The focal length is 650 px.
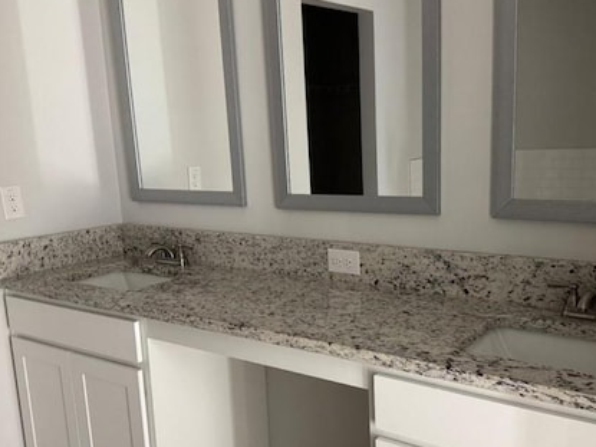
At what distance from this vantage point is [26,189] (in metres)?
2.40

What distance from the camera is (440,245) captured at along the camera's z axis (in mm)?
1870

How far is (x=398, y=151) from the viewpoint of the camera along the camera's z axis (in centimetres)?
191

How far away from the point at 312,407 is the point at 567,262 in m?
1.04

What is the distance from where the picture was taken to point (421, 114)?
1.83 m

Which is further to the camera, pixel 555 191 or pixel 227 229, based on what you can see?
pixel 227 229

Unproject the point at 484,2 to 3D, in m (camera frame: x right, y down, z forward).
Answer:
(0.48, -0.56, 1.70)

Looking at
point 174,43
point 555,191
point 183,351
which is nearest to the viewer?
point 555,191

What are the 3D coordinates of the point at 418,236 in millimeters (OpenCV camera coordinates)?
(355, 39, 1913)

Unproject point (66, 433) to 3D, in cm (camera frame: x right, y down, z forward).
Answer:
(-79, 72, 221)

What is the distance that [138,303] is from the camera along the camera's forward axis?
192 cm

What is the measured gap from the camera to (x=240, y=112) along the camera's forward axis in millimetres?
2253

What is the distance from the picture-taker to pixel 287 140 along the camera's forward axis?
2154mm

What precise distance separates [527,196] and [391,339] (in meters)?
0.56

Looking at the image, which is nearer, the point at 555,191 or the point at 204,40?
the point at 555,191

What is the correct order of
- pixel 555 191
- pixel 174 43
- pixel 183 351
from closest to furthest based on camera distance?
1. pixel 555 191
2. pixel 183 351
3. pixel 174 43

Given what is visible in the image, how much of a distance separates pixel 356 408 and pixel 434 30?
47.0 inches

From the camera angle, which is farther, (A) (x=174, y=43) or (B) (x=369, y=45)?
(A) (x=174, y=43)

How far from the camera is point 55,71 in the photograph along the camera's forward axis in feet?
8.18

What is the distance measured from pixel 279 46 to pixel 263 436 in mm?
1364

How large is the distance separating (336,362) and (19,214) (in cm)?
144

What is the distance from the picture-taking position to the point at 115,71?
8.59ft

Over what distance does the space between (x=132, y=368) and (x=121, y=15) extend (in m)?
1.35
